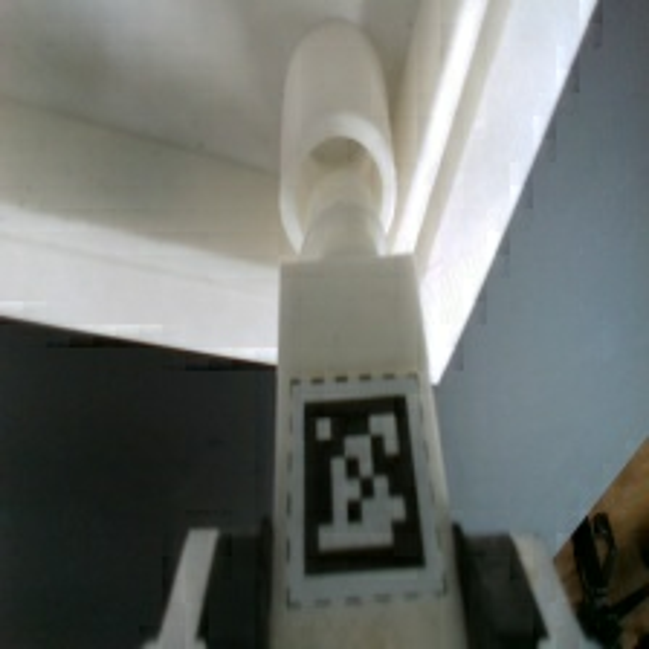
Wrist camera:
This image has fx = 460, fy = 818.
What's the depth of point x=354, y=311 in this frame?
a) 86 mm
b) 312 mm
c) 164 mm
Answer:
a
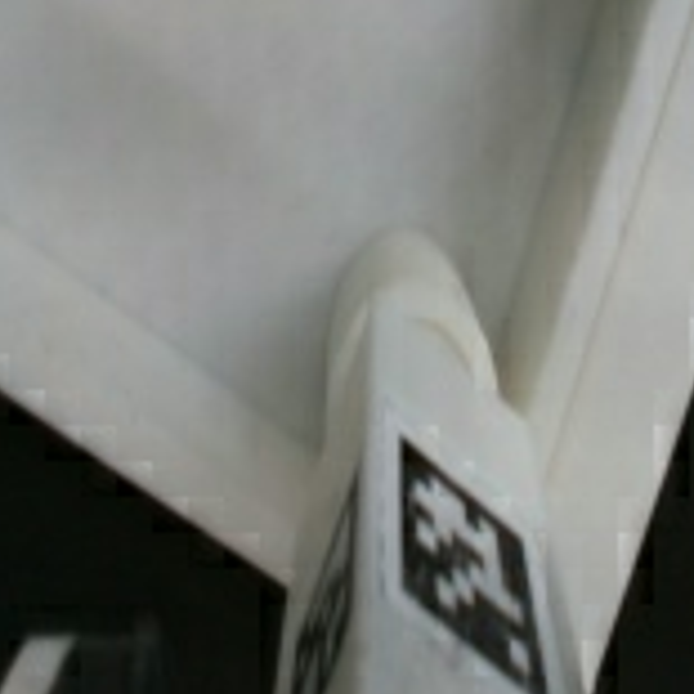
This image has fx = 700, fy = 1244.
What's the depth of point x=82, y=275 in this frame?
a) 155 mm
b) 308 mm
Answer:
a
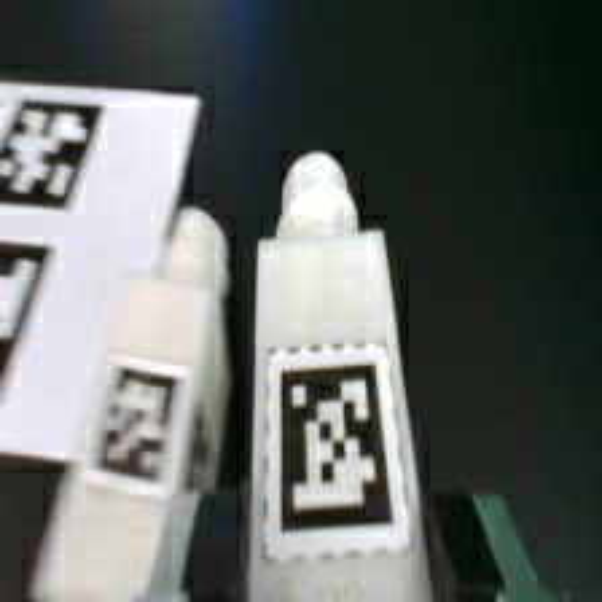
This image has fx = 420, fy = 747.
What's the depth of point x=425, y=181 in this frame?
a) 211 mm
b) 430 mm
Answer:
a
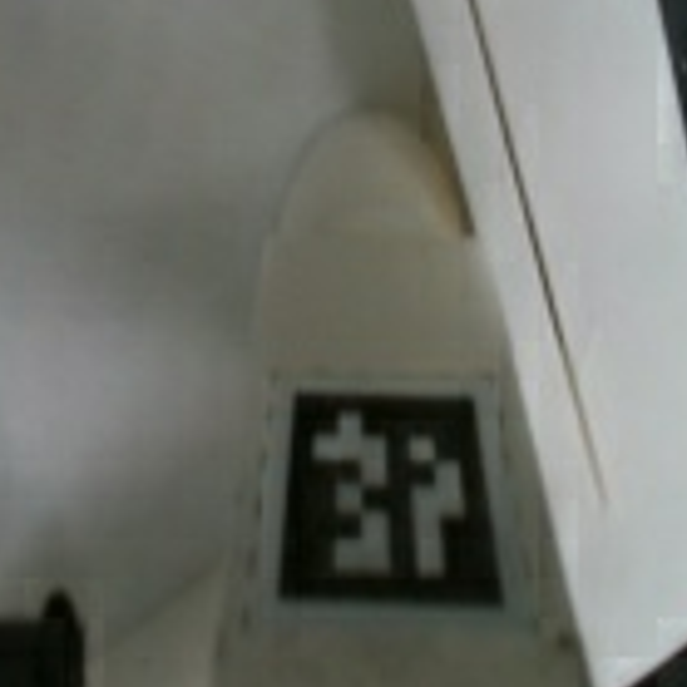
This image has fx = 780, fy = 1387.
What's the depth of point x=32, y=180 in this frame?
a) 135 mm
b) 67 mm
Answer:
a
